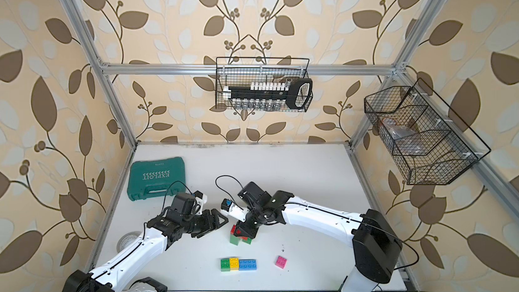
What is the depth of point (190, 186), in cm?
106.2
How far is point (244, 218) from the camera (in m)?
0.75
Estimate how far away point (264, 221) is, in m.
0.70
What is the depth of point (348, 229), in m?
0.48
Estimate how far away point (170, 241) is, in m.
0.61
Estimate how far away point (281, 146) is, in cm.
122.7
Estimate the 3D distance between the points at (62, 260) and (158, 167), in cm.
48.7
